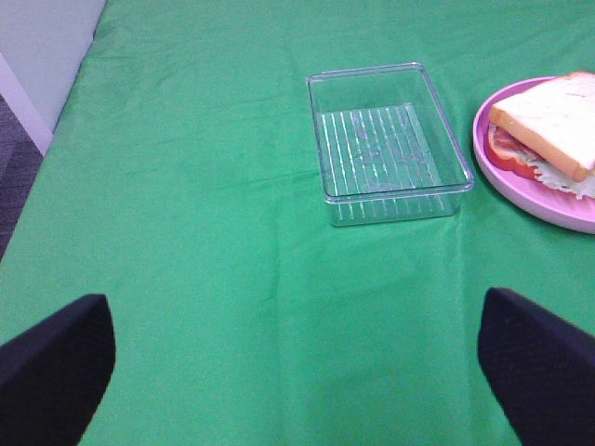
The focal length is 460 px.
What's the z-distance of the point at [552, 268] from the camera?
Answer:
roughly 398 millimetres
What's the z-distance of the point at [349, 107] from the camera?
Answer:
roughly 549 millimetres
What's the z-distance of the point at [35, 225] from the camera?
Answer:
roughly 466 millimetres
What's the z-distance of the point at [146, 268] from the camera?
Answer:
roughly 426 millimetres
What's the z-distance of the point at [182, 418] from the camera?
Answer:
roughly 342 millimetres
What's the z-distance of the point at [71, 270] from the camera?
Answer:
roughly 429 millimetres
